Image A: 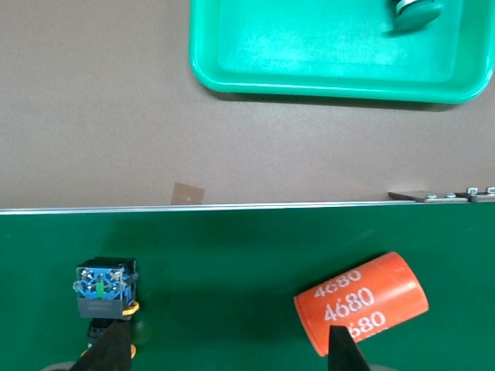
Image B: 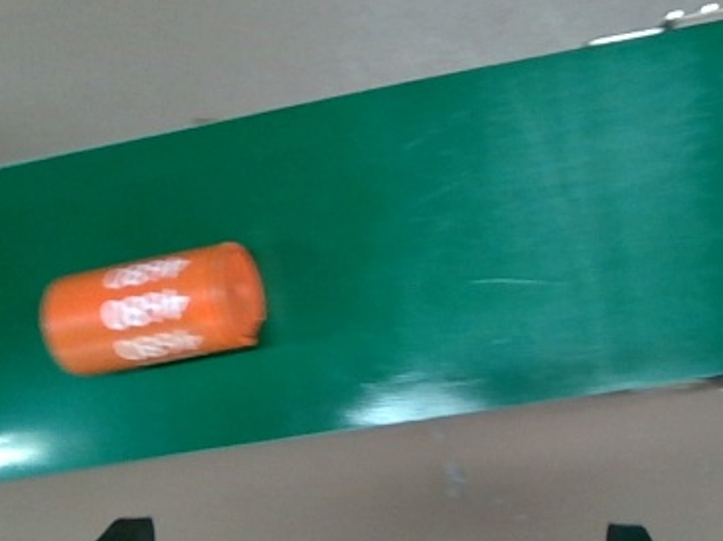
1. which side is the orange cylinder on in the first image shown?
right
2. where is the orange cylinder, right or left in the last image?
left
